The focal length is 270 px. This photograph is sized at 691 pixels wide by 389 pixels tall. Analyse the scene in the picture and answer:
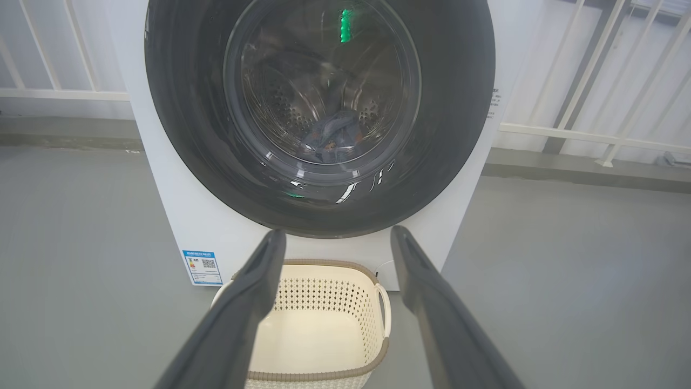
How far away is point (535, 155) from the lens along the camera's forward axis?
1.41 m

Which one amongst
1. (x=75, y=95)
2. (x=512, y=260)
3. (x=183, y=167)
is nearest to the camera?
(x=183, y=167)

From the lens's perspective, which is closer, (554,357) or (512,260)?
(554,357)

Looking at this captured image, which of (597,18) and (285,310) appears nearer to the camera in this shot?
(285,310)

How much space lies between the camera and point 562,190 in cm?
122.5

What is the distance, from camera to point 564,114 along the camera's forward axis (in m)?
1.25

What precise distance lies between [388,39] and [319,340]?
0.57 m

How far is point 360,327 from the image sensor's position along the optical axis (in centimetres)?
56.3

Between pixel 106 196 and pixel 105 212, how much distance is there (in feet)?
0.26

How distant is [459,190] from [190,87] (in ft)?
1.55

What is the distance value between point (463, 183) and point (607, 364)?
0.52m

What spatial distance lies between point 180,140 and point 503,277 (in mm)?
831

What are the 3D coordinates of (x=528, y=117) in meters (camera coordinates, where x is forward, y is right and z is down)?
(1.318, 0.929, -0.359)

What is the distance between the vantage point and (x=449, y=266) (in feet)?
2.46

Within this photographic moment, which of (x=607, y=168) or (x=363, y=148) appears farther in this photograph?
(x=607, y=168)

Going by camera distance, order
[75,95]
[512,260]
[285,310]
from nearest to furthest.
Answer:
[285,310], [512,260], [75,95]

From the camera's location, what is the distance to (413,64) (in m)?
0.38

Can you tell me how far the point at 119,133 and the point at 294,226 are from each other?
1028 mm

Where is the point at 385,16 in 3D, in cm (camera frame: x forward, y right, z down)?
(34.3, 5.3, -22.6)

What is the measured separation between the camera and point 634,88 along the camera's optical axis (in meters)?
1.10

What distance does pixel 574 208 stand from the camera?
3.567ft

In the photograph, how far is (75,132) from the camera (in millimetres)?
1025

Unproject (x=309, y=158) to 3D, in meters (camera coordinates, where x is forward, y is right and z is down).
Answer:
(0.483, -0.065, -0.055)
